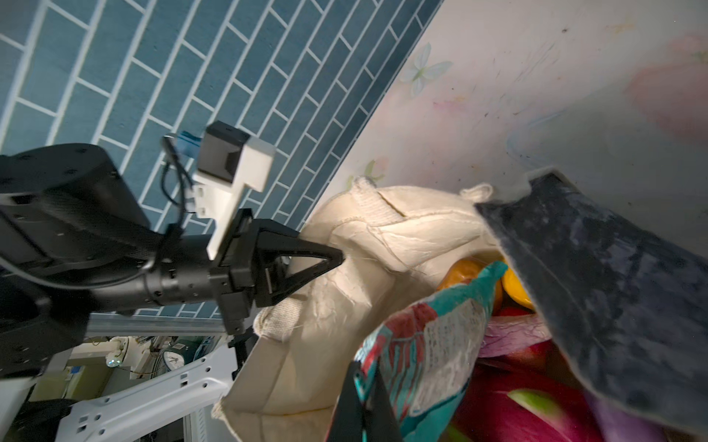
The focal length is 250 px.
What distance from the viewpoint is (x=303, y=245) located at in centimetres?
21.4

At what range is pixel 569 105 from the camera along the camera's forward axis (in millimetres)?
331

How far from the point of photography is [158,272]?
0.632 ft

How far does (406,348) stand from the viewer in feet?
0.325

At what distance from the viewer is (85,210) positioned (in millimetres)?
143

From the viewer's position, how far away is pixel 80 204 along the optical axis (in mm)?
141

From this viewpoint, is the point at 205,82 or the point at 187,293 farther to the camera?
the point at 205,82

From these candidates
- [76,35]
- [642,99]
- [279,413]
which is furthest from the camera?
[76,35]

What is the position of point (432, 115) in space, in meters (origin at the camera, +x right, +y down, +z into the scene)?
(0.138, -0.203, 0.472)

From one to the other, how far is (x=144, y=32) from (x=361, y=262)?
0.448m

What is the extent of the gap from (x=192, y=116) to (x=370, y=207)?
1.425 feet

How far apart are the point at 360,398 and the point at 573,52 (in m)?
0.491

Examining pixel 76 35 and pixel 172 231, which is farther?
pixel 76 35

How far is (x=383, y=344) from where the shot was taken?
3.70 inches

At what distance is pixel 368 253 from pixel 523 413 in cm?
17.0

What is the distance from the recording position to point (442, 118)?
456 millimetres

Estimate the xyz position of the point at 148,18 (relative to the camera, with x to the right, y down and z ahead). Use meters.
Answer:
(-0.303, -0.284, 0.358)
